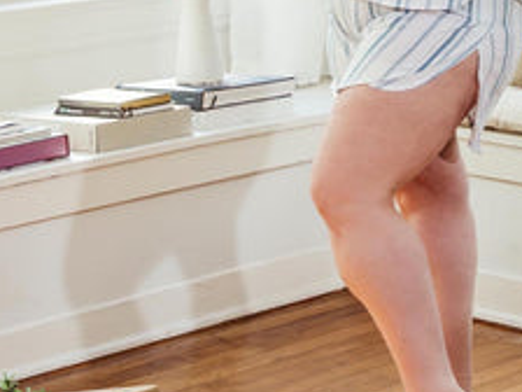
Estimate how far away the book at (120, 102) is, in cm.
415.2
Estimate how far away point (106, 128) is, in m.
4.109
